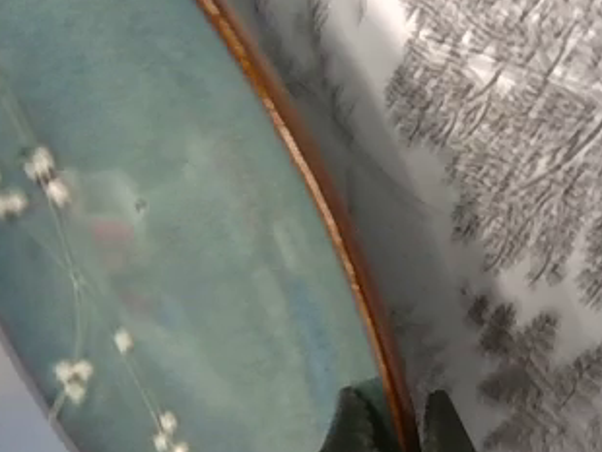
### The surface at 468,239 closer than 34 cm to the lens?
yep

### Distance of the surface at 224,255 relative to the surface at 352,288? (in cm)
Somewhere around 4.8 cm.

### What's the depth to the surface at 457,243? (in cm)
14.0 cm or so.

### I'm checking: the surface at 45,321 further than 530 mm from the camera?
nope

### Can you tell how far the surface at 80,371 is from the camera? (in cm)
I'd estimate 23.8 cm.

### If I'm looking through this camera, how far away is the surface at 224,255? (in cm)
The depth is 16.5 cm.

